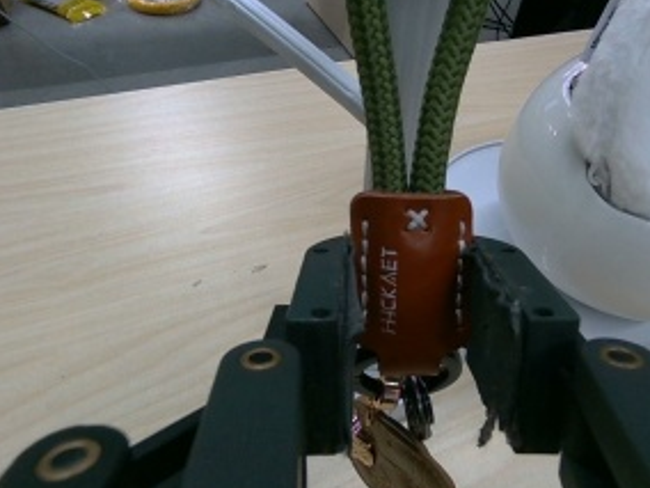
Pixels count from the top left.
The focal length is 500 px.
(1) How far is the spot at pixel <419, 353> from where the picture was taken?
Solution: 3.7 inches
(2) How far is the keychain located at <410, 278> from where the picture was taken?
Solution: 3.6 inches
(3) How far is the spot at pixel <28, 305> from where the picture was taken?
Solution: 10.0 inches
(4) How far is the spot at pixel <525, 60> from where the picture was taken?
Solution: 17.4 inches
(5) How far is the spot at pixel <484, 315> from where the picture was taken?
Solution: 3.4 inches
